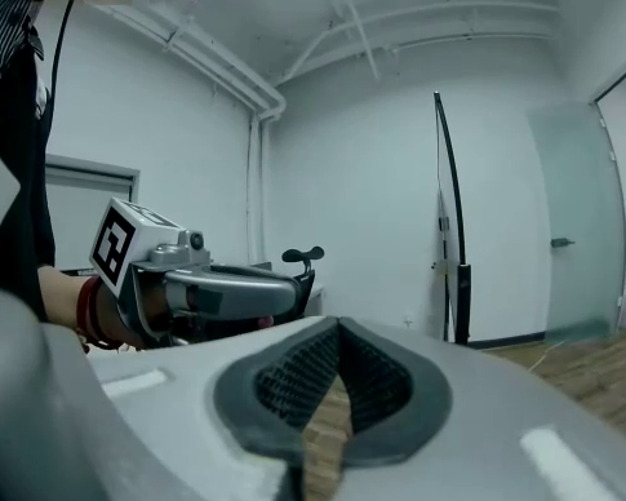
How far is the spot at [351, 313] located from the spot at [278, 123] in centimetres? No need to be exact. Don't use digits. Two hundred sixty-one centimetres.
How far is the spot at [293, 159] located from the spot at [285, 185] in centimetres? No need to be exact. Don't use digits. Thirty-four centimetres.
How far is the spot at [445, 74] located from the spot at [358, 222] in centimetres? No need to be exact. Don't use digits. One hundred ninety-six centimetres.
